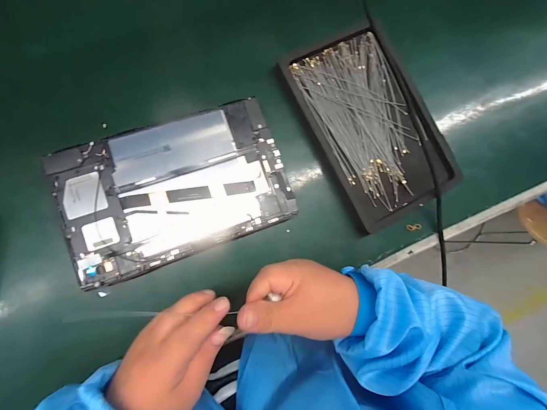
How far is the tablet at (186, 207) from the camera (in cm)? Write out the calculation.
Edge pixels: (62, 226), (282, 160)
Real span ~ 26.0 cm
Span in the image = sqrt((282 - 62)**2 + (226 - 160)**2) = 230 px
Focal length ~ 270 px
Depth = focal length * real span / span in the image = 270 * 26.0 / 230 = 30.5 cm
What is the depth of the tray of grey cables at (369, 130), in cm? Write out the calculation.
Edge pixels: (323, 43), (414, 209)
Real span ~ 24.3 cm
Span in the image = sqrt((414 - 323)**2 + (209 - 43)**2) = 189 px
Depth = focal length * real span / span in the image = 270 * 24.3 / 189 = 34.7 cm
